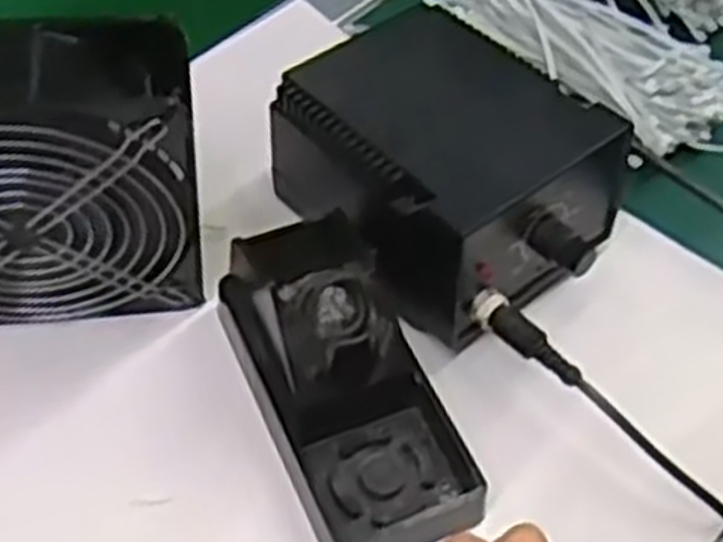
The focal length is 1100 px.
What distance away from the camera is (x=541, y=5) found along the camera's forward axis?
65.4 centimetres

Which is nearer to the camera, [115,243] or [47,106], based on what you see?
[47,106]

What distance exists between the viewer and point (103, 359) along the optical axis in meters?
0.528

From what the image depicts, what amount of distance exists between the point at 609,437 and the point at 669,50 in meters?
0.252

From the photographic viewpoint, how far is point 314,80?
0.523 meters

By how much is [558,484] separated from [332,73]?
218mm

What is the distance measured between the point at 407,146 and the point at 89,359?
0.596 ft

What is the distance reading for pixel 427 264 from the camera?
19.82 inches

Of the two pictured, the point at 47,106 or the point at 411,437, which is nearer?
the point at 47,106

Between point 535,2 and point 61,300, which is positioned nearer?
point 61,300

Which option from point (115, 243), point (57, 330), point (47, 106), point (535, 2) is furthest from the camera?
point (535, 2)

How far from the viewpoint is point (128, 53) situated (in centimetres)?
46.2

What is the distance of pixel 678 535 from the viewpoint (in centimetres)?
48.2

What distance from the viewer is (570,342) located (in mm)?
536

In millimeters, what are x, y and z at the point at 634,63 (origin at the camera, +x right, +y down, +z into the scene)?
(156, -119, 623)

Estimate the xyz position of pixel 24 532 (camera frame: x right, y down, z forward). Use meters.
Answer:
(-0.143, 0.111, 0.478)

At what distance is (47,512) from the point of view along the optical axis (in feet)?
1.593

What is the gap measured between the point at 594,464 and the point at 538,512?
3.4 cm

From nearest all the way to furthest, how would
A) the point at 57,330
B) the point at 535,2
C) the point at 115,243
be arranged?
the point at 115,243
the point at 57,330
the point at 535,2

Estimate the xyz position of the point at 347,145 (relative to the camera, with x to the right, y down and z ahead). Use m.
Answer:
(-0.007, -0.059, 0.510)

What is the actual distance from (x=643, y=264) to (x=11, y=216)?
1.037 ft

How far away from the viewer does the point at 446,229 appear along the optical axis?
1.561 feet

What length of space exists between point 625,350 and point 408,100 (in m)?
0.160
